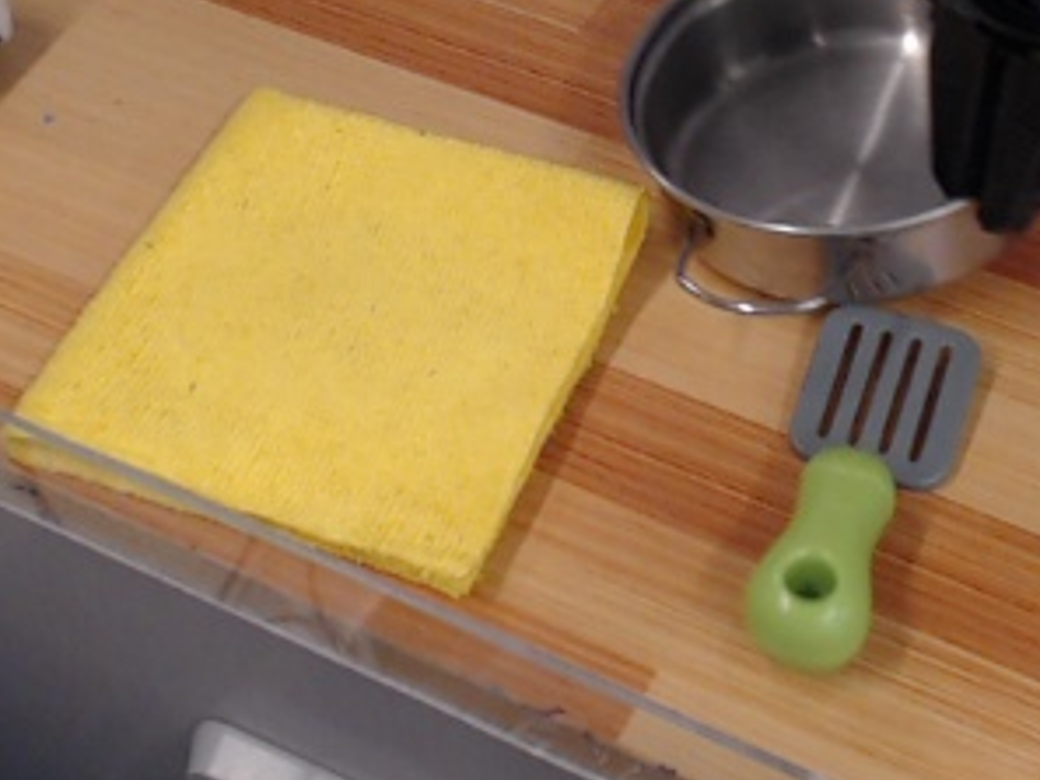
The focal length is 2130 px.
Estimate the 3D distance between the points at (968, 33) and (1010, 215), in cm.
4.0
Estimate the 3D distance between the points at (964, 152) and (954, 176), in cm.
0.6
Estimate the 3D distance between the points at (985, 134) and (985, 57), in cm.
2.4
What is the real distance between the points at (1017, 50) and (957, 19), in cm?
1.5
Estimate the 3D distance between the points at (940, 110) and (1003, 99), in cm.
1.3
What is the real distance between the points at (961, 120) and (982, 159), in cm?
1.8
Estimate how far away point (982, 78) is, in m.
0.408
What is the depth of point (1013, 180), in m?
0.410
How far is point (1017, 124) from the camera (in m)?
0.400
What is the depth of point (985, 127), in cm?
42.1
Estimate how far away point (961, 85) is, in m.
0.407
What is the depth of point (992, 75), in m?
0.410
